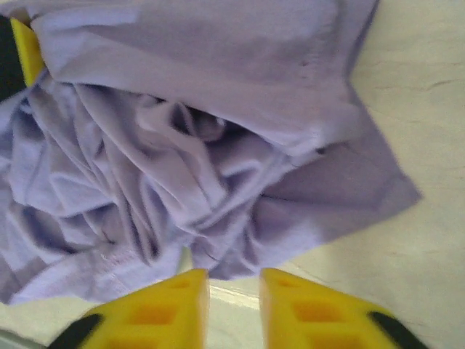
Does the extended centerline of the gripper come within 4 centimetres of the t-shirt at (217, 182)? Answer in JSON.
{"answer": true}
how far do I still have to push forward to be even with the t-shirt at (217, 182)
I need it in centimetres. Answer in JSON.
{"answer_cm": 3.9}
